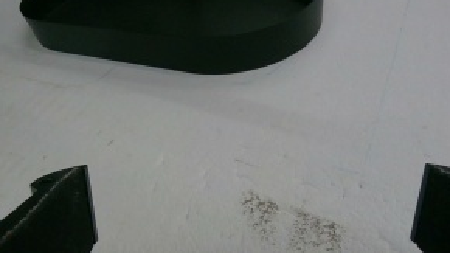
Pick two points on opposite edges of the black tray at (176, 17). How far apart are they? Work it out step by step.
Physical size ≈ 25.1 cm
Edge pixels: (30, 26), (320, 26)
Size in pixels = 320 − 30 = 290 px
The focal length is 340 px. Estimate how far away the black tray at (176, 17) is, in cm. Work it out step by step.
Distance from the camera = focal length × physical size ÷ size in pixels = 340 × 25.1 ÷ 290 = 29.4 cm
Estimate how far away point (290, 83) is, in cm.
22.6
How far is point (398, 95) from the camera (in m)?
0.20
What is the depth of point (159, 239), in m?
0.16
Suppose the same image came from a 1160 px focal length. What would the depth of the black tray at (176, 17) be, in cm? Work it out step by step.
Distance from the camera = focal length × physical size ÷ size in pixels = 1160 × 25.1 ÷ 290 = 100.4 cm
